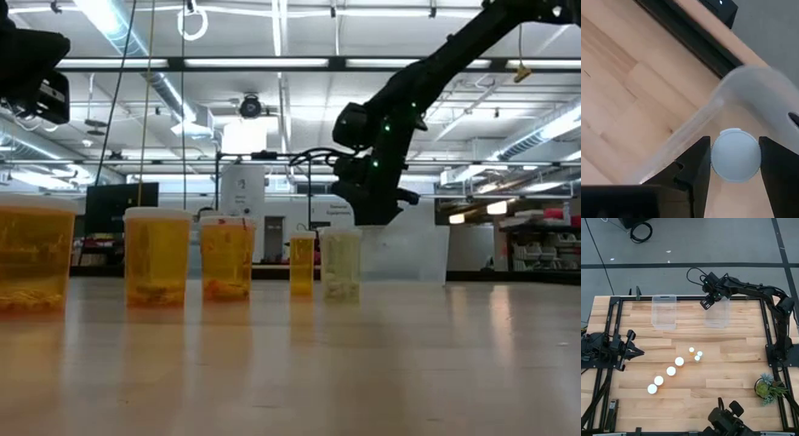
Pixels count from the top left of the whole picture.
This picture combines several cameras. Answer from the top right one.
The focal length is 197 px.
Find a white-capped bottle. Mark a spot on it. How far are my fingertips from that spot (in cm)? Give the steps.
Where the fingertips would meet: at (737, 143), depth ≈ 10.9 cm
White-capped bottle: at (736, 155), depth ≈ 9.7 cm
Forward = object depth - fingertip depth = 9.7 - 10.9 = -1.2 cm
Right of the fingertips ≈ -0.2 cm
Down from the fingertips ≈ 0.4 cm
Distance = √(forward² + right² + down²) = √((-1.2)² + (-0.2)² + 0.4²) = 1.3 cm
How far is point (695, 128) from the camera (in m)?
0.175
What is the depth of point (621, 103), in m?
0.172
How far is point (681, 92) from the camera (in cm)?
17.6
